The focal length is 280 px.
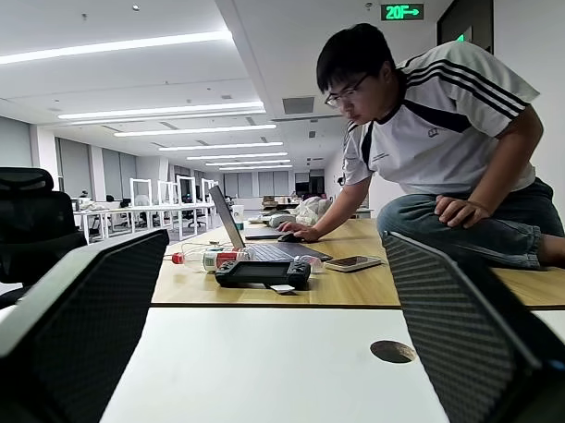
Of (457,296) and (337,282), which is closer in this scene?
(457,296)

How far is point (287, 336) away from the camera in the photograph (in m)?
0.365

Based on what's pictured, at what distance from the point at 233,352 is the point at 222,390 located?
0.065m

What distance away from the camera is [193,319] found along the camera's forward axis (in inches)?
16.76

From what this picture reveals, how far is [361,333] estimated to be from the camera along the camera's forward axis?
368mm

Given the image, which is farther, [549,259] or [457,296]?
[549,259]

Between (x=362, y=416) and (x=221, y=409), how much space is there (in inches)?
4.85

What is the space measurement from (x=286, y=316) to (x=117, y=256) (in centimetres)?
39.0

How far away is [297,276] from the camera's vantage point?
563mm

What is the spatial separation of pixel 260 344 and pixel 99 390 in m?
0.313

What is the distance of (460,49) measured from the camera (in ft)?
2.483

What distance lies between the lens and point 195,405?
249 millimetres

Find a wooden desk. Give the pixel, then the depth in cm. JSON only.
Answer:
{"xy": [264, 287], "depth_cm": 57.1}

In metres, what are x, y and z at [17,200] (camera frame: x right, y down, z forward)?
(-1.282, -0.051, 1.346)

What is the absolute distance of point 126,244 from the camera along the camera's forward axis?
0.246 feet

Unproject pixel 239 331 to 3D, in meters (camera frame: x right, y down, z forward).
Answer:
(-0.061, 0.167, 0.384)

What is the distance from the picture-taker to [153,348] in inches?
13.62

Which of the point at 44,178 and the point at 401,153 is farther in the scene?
the point at 44,178
